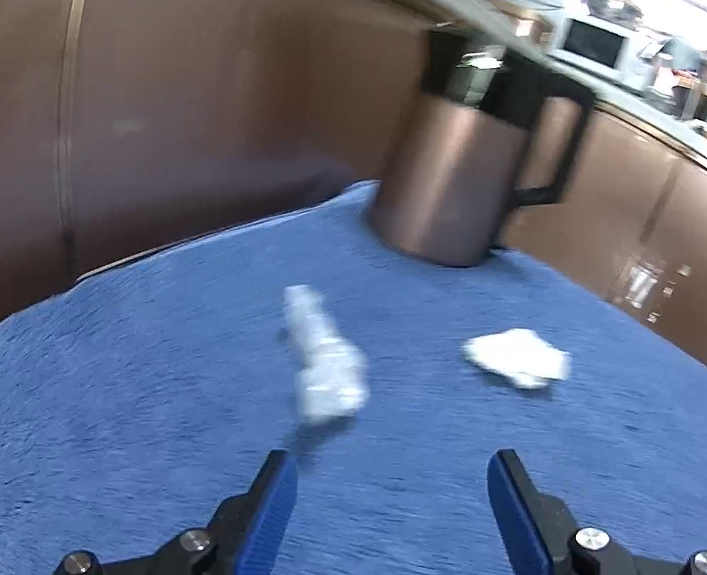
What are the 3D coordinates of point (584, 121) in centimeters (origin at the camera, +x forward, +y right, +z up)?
(38.1, 24.1, 18.9)

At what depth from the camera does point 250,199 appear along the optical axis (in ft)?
1.610

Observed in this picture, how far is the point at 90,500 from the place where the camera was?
5.83 inches

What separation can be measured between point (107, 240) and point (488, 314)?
36.6cm

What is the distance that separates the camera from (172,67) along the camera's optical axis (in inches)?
12.46

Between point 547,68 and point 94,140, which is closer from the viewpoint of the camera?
point 94,140

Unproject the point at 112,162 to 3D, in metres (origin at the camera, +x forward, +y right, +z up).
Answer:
(0.321, -0.215, 0.118)

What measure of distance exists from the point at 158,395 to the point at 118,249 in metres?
0.223

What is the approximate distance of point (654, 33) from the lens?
41.08 inches

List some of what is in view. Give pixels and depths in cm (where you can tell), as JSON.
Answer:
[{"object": "blue-clothed table", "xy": [125, 421], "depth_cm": 19.1}, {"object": "crumpled white tissue", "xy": [517, 357], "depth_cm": 29.1}, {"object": "twisted clear plastic wrapper", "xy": [325, 366]}]

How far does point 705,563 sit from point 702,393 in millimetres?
444

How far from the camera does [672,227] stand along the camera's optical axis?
911 mm

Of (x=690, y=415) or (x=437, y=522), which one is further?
(x=690, y=415)

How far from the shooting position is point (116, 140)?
313mm

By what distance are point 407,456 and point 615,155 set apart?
3.688 ft

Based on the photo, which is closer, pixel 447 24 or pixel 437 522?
pixel 437 522

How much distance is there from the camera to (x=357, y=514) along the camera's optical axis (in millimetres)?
179

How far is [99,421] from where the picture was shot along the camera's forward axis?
186 mm
